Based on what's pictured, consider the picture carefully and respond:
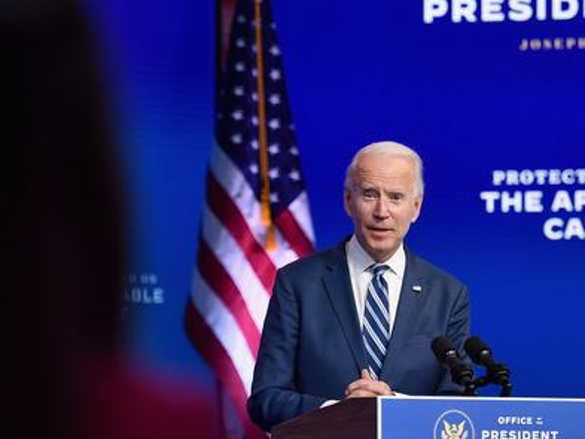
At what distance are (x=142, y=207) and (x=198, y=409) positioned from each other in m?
0.13

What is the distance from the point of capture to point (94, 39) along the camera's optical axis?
1267 millimetres

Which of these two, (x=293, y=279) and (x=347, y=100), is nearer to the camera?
(x=293, y=279)

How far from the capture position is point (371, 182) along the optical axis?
8.78 m

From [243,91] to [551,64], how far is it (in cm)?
142

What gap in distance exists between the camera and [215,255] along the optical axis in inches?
550

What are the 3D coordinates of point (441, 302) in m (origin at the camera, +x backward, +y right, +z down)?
(-8.39, 0.40, 0.22)

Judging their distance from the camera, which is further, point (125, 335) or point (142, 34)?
point (142, 34)

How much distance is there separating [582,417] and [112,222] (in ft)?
19.7

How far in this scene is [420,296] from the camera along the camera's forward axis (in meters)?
8.38

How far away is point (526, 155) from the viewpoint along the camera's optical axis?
13645 millimetres

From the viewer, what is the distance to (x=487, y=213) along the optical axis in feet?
44.8

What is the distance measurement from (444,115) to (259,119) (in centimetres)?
85

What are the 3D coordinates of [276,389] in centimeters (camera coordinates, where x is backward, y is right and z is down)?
(-813, -4, 44)

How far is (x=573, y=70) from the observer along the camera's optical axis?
1367cm

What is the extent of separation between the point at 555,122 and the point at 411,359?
5.64 metres

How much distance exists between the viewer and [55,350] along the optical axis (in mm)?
1217

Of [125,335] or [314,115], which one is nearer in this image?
[125,335]

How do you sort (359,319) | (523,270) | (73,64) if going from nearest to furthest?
1. (73,64)
2. (359,319)
3. (523,270)

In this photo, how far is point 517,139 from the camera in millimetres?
13724

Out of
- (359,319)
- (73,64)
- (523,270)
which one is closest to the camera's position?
(73,64)

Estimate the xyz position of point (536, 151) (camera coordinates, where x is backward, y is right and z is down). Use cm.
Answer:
(-1364, 106, -30)

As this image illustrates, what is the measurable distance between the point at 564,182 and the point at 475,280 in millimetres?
617
